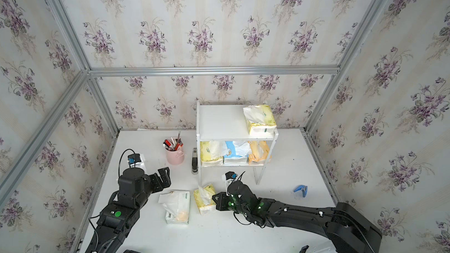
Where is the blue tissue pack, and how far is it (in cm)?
(232, 157), 83.5 cm
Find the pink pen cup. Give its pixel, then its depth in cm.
(174, 157), 100.9 cm
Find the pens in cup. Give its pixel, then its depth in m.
(172, 145), 1.023 m
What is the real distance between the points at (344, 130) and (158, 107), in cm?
97.2
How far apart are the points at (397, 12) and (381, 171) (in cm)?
57.5
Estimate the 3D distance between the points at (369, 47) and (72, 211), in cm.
141.9
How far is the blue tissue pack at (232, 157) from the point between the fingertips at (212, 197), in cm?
18.5
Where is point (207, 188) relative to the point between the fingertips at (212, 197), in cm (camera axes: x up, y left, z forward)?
2.9, 1.8, 3.7
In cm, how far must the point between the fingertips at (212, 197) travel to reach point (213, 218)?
10.7
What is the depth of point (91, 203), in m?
0.97
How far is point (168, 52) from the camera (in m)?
0.92
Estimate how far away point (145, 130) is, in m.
1.24
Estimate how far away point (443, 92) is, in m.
0.58
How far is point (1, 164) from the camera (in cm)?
57.0
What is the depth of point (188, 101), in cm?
111.5
